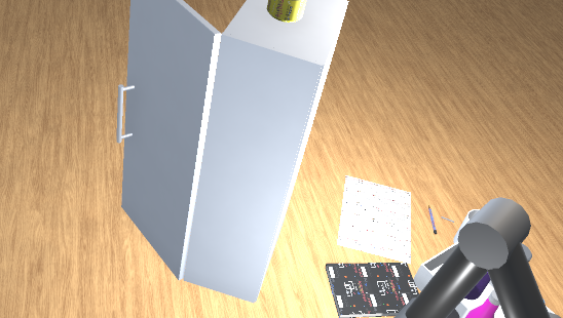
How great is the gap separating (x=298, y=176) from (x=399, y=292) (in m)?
0.476

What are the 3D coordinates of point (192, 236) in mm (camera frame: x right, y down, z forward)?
(-196, 172, 1340)

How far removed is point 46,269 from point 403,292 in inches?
33.97

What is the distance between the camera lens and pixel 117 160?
170.8 cm

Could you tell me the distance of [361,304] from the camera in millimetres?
1473

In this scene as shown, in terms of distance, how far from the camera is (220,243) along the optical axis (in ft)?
4.373

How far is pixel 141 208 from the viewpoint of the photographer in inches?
58.21

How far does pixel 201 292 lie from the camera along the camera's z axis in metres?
1.427

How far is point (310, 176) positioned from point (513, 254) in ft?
2.903

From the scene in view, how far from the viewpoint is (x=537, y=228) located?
185.1cm

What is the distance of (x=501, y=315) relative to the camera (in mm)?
1550

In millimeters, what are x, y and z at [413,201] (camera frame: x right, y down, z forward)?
(406, 131, 1828)

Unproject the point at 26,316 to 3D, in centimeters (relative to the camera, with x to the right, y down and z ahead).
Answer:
(-54.1, 33.5, 129.6)

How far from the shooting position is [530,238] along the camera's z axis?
5.929 ft

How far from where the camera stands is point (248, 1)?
3.696 feet
